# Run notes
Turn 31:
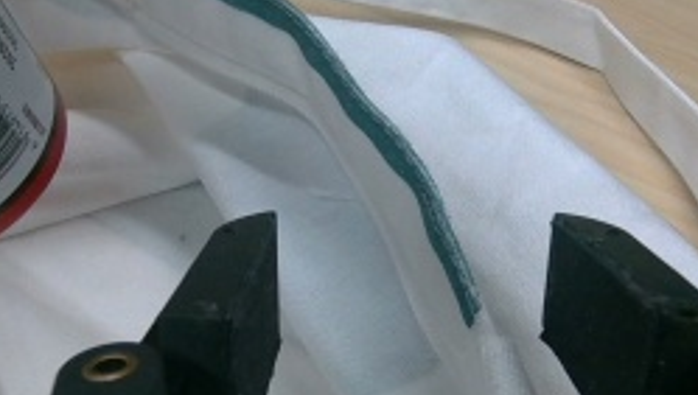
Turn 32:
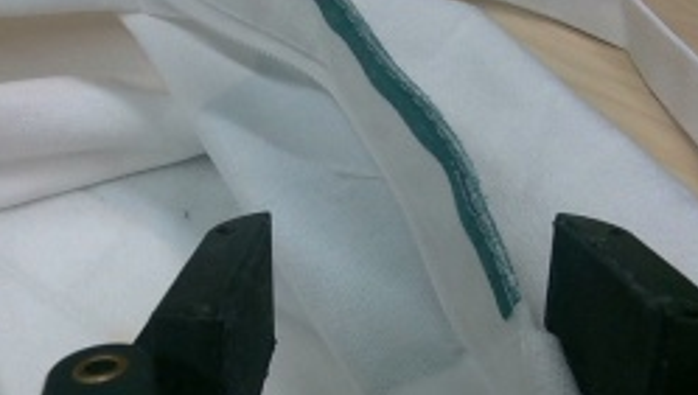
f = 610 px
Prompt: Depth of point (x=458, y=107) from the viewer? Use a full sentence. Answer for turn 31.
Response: Point (x=458, y=107) lies at roughly 19.3cm from the camera.

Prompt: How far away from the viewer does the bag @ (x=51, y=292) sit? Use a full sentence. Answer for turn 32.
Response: The distance between the lens and the bag @ (x=51, y=292) is 19.5cm.

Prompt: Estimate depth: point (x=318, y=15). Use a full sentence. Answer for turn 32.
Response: Measured from the camera, point (x=318, y=15) is 14.3cm away.

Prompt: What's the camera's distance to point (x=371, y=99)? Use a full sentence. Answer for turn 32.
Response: The range from the camera to point (x=371, y=99) is 13.8cm.

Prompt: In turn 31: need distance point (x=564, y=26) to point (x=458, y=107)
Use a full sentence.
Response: The straight-line distance between point (x=564, y=26) and point (x=458, y=107) is 11.6cm.

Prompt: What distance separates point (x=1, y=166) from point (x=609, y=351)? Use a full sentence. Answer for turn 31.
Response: Going straight from point (x=1, y=166) to point (x=609, y=351) covers 11.9cm.

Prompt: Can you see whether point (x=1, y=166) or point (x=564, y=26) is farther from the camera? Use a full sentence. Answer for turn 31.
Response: Of point (x=1, y=166) and point (x=564, y=26), the more remote from the camera is point (x=564, y=26).

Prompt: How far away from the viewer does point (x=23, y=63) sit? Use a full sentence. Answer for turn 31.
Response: Seen from the camera, point (x=23, y=63) lies at a depth of 13.1cm.

